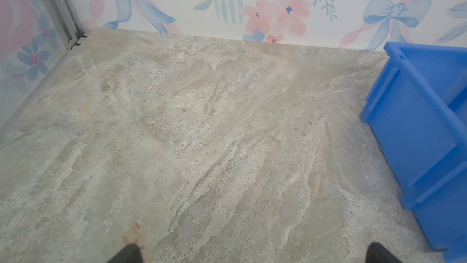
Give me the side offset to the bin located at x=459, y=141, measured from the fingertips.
19 cm to the right

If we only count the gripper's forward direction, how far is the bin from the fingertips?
12 cm

